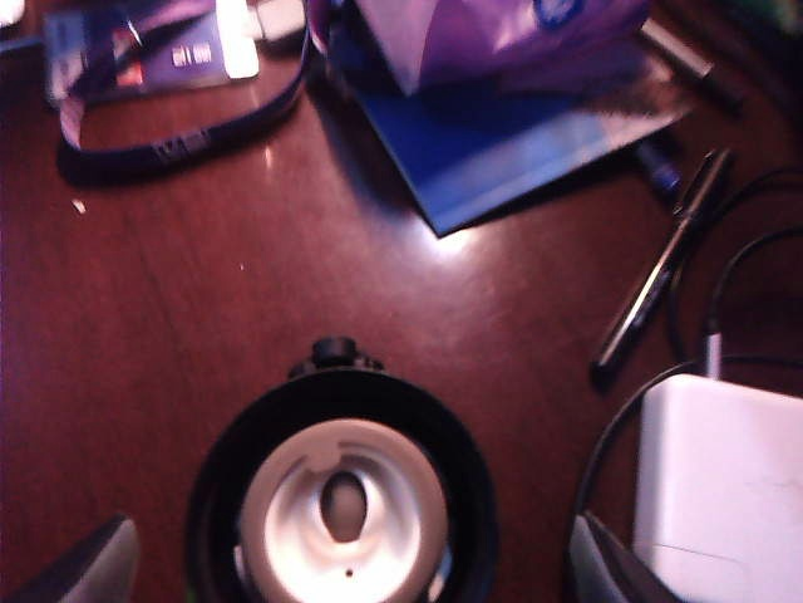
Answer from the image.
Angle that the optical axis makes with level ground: 66°
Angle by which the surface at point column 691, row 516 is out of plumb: 87°
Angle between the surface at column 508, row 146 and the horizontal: 8°
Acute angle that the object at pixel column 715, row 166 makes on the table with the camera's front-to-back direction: 29°
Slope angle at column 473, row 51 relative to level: 86°
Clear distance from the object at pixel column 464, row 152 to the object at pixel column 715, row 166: 0.023 m
